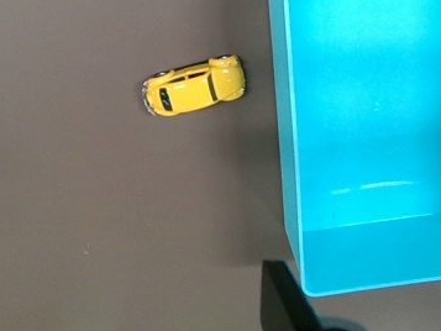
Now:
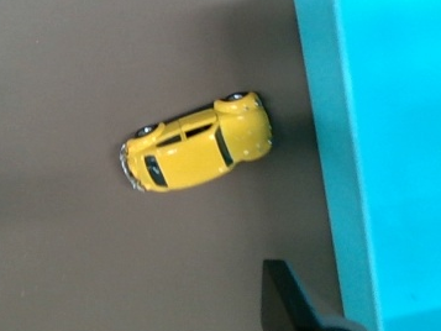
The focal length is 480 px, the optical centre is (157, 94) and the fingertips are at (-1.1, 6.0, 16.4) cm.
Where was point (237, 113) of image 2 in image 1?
[223, 67]
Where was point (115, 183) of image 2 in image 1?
[135, 108]
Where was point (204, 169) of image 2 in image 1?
[198, 102]
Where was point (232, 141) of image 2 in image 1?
[218, 85]
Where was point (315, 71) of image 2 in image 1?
[276, 46]
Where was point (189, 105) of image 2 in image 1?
[192, 59]
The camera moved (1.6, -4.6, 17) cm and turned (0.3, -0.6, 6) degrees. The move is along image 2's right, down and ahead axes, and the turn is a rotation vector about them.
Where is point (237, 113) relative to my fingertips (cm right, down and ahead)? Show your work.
Same point in image 1: (223, 67)
Lens distortion: small
Corrected for the turn = (223, 67) rotated by (-0.3, 0.6, -6) degrees = (225, 62)
Shift in y = 62 − 113 = -51 px
Pixels from centre = 62 − 94 = -32 px
Depth = (focal length × move down − pixels from centre × move ahead) / shift = (480 × (-4.6) − (-32) × 17) / (-51) = (-2208 − (-544)) / (-51) = -1664 / (-51) = 32.6 cm
Right of the camera = (x − centre x) × depth / focal length = (237 − 157) × 32.6 / 480 = 5.4 cm
Down from the camera = (y − centre y) × depth / focal length = (113 − 94) × 32.6 / 480 = 1.3 cm
From the fingertips = (right, down, depth) − fingertips = (5.4, 1.3, 32.6) − (-1.1, 6.0, 16.4) = (6.5, -4.7, 16.2) cm
Would closing now pinch that exact spot? no
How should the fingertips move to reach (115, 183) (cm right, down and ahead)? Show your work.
Same point in image 1: (135, 108)
Lens distortion: small
Corrected for the turn = (135, 108) rotated by (-0.3, 0.6, -6) degrees = (142, 112)
Shift in y = 112 − 183 = -71 px
Pixels from centre = 112 − 94 = 18 px
Depth = (focal length × move down − pixels from centre × move ahead) / shift = (480 × (-4.6) − 18 × 17) / (-71) = (-2208 − 306) / (-71) = -2514 / (-71) = 35.4 cm
Right of the camera = (x − centre x) × depth / focal length = (115 − 157) × 35.4 / 480 = -3.1 cm
Down from the camera = (y − centre y) × depth / focal length = (183 − 94) × 35.4 / 480 = 6.6 cm
From the fingertips = (right, down, depth) − fingertips = (-3.1, 6.6, 35.4) − (-1.1, 6.0, 16.4) = (-2.0, 0.6, 19.0) cm
Would closing now pinch that exact spot? no
